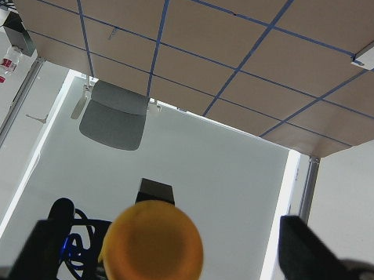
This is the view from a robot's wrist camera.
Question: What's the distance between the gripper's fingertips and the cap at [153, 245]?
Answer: 25 mm

